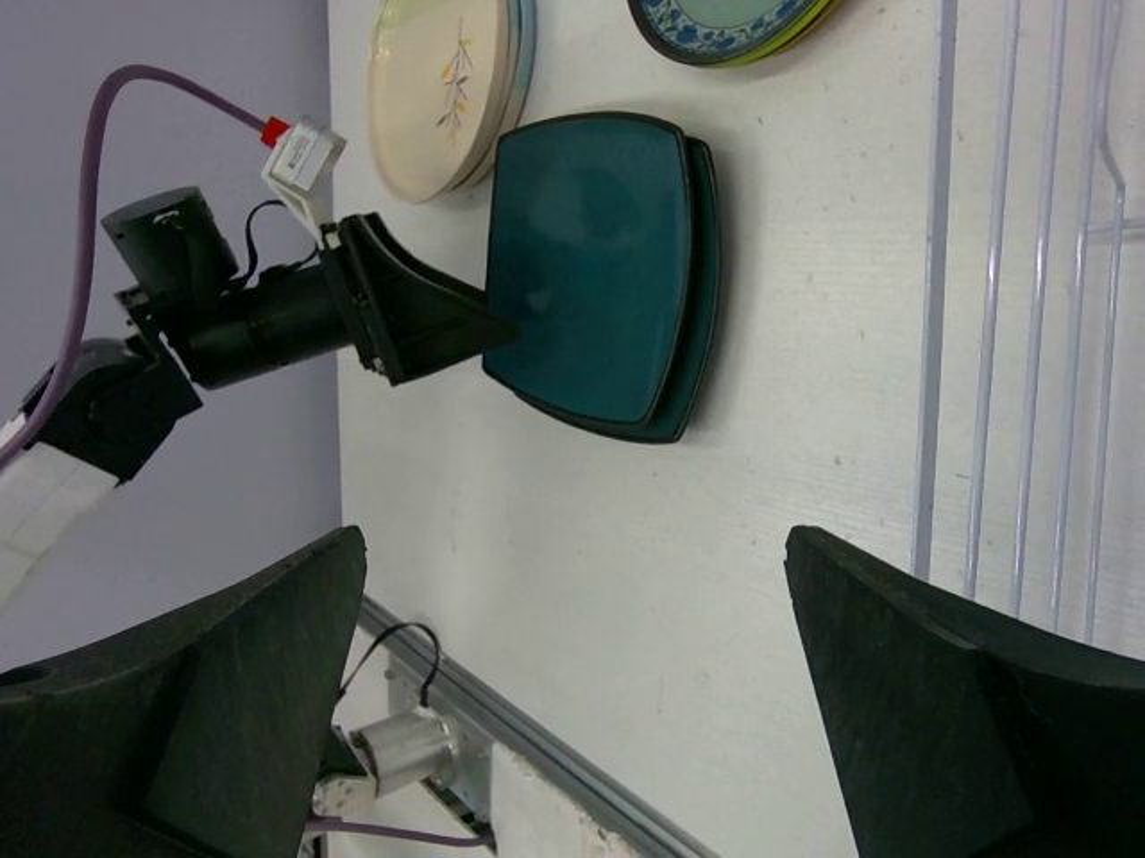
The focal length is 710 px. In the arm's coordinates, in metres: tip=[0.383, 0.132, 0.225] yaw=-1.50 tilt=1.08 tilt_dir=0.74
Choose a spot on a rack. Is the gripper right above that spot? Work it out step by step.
Rack: pixel (1047, 463)
Where the gripper would land: (990, 456)
Error right in the image ≈ 0.022 m
Error up in the image ≈ -0.002 m
Image right, in the arm's axes = (cos(yaw), sin(yaw)) = (cos(-1.50), sin(-1.50)) = (0.071, -0.997)
Image up, in the arm's axes = (-sin(yaw), cos(yaw)) = (0.997, 0.071)
Move = error right * image right + error up * image up = 0.022 * (0.071, -0.997) + (-0.002) * (0.997, 0.071) = (0.000, -0.022) m
Goal = tip + move = (0.383, 0.132) + (0.000, -0.022) = (0.383, 0.110) m
Distance to move = sqrt(0.000^2 + (-0.022)^2) = 0.022 m
Lined up (within 0.02 m)? 0.022 >= 0.02, so no
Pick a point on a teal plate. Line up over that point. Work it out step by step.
Teal plate: pixel (666, 428)
Where the gripper would land: (990, 456)
Error right in the image ≈ -0.169 m
Error up in the image ≈ 0.007 m
Image right, in the arm's axes = (cos(yaw), sin(yaw)) = (cos(-1.50), sin(-1.50)) = (0.071, -0.997)
Image up, in the arm's axes = (-sin(yaw), cos(yaw)) = (0.997, 0.071)
Move = error right * image right + error up * image up = -0.169 * (0.071, -0.997) + 0.007 * (0.997, 0.071) = (-0.005, 0.169) m
Goal = tip + move = (0.383, 0.132) + (-0.005, 0.169) = (0.378, 0.301) m
Distance to move = sqrt((-0.005)^2 + 0.169^2) = 0.169 m
Lined up before moving (within 0.02 m)? 0.169 >= 0.02, so no
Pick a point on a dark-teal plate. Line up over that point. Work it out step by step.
Dark-teal plate: pixel (591, 231)
Where the gripper would land: (990, 456)
Error right in the image ≈ -0.220 m
Error up in the image ≈ 0.127 m
Image right, in the arm's axes = (cos(yaw), sin(yaw)) = (cos(-1.50), sin(-1.50)) = (0.071, -0.997)
Image up, in the arm's axes = (-sin(yaw), cos(yaw)) = (0.997, 0.071)
Move = error right * image right + error up * image up = -0.220 * (0.071, -0.997) + 0.127 * (0.997, 0.071) = (0.111, 0.228) m
Goal = tip + move = (0.383, 0.132) + (0.111, 0.228) = (0.494, 0.360) m
Distance to move = sqrt(0.111^2 + 0.228^2) = 0.254 m
Lined up before moving (within 0.02 m)? 0.254 >= 0.02, so no
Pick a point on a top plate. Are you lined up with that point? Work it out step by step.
Top plate: pixel (689, 31)
Where the gripper would land: (990, 456)
Error right in the image ≈ -0.142 m
Error up in the image ≈ 0.221 m
Image right, in the arm's axes = (cos(yaw), sin(yaw)) = (cos(-1.50), sin(-1.50)) = (0.071, -0.997)
Image up, in the arm's axes = (-sin(yaw), cos(yaw)) = (0.997, 0.071)
Move = error right * image right + error up * image up = -0.142 * (0.071, -0.997) + 0.221 * (0.997, 0.071) = (0.210, 0.157) m
Goal = tip + move = (0.383, 0.132) + (0.210, 0.157) = (0.593, 0.289) m
Distance to move = sqrt(0.210^2 + 0.157^2) = 0.262 m
Lined up (within 0.02 m)? 0.262 >= 0.02, so no
